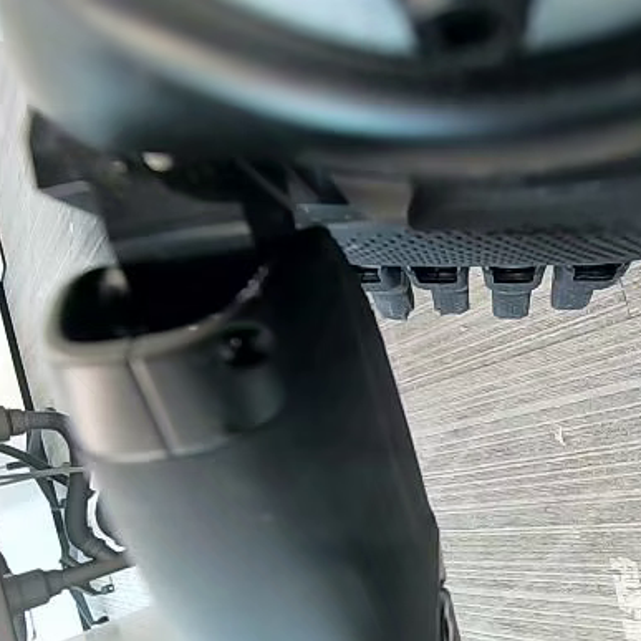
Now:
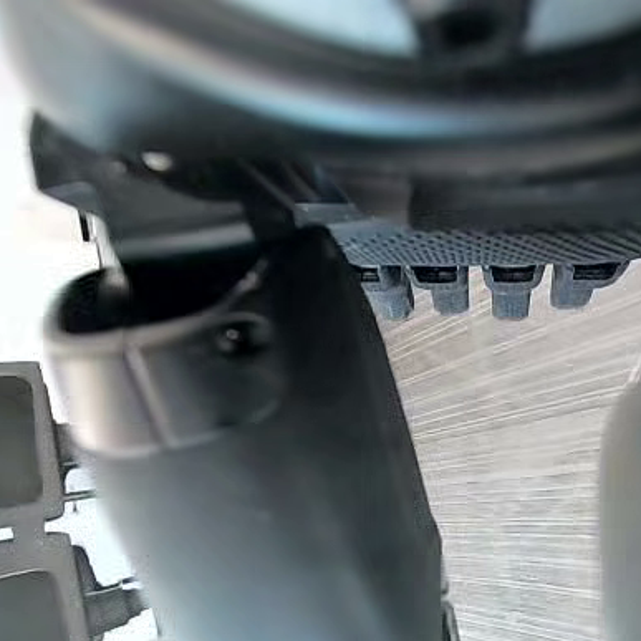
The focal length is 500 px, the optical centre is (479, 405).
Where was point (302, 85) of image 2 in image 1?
on the gripper
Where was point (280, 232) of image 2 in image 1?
on the gripper
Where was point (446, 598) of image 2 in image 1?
on the gripper
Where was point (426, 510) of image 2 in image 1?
on the gripper
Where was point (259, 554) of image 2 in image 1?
on the gripper
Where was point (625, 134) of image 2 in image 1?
on the gripper
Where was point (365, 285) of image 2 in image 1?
on the gripper
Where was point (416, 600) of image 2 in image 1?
on the gripper
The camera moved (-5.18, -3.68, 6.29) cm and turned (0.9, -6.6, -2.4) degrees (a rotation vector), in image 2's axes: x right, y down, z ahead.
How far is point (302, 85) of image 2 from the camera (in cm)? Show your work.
Match in image 1: it moves with the camera, so can't triangulate
Depth by eye ≈ 4.0 cm
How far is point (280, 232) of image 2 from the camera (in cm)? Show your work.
Match in image 1: it moves with the camera, so can't triangulate
Depth by eye ≈ 5.0 cm
